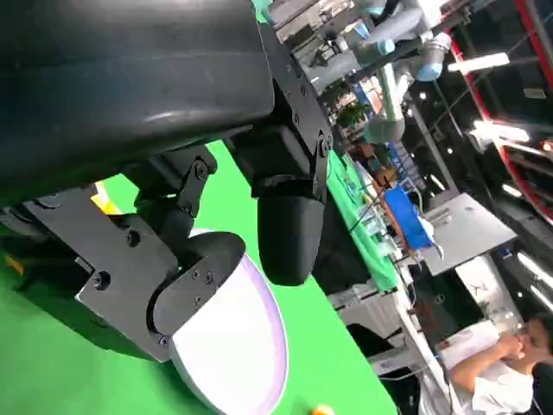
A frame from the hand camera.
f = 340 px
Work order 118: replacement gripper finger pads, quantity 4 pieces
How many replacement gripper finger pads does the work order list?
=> The work order lists 4 pieces.
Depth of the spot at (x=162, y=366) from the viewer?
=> 0.27 m from the camera.
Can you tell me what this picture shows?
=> A black robotic gripper hovers over a bright green surface with a white plate on it, in a busy workshop-like room with robot arms and a seated person in the background.
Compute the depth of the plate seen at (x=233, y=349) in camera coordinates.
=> Looks like 0.36 m.
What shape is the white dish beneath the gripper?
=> Round
